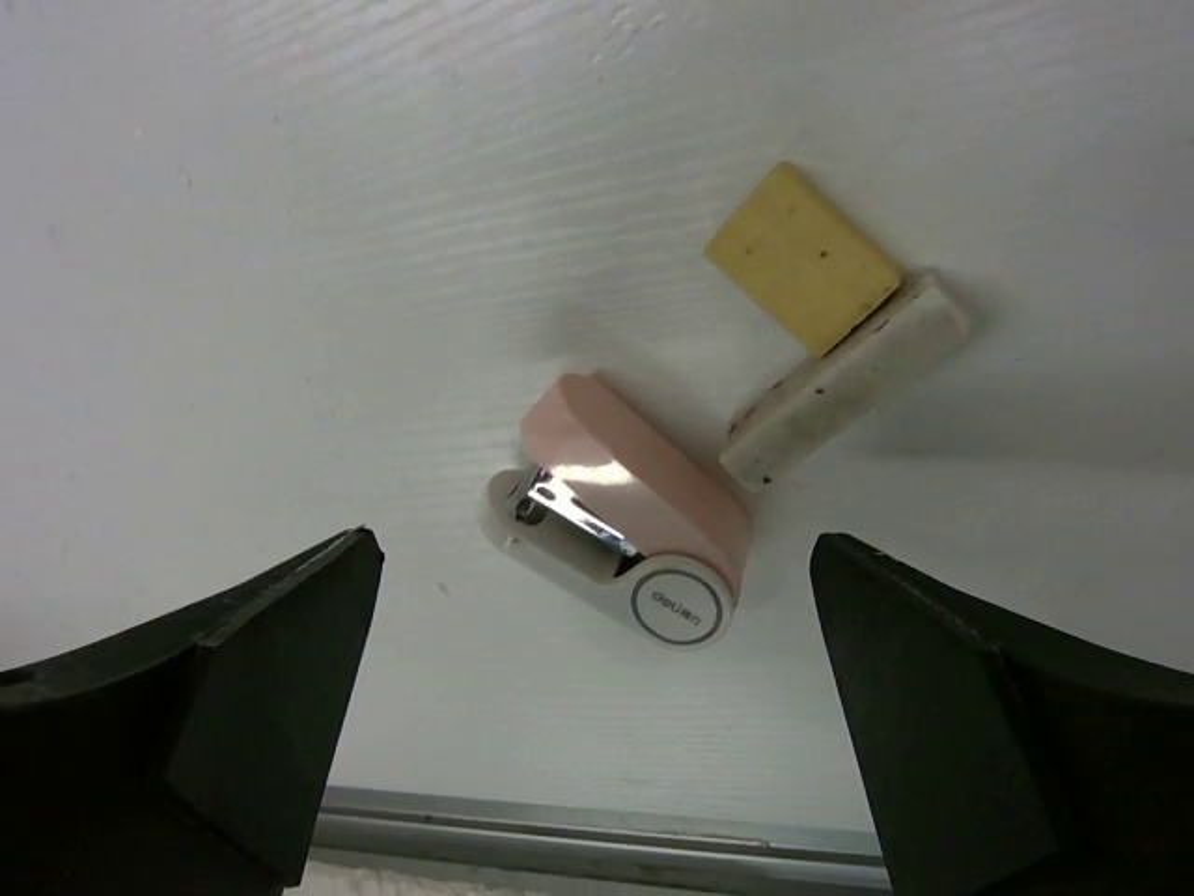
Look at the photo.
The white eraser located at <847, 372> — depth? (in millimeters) It's about 139 mm away.
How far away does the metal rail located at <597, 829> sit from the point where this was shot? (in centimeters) I'd estimate 25.3 cm.
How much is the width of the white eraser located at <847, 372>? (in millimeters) 14 mm, roughly.
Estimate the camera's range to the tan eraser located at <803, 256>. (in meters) 0.139 m or so.
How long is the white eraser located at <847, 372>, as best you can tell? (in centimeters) Somewhere around 5.4 cm.
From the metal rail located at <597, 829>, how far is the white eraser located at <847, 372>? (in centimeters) roughly 19.2 cm
